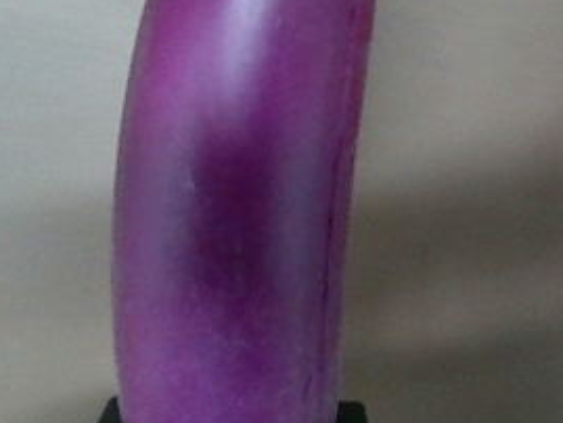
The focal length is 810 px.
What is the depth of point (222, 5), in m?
0.111
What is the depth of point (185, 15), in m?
0.114
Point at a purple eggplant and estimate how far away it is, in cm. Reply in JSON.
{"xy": [248, 72], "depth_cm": 11.1}
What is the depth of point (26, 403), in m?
0.213
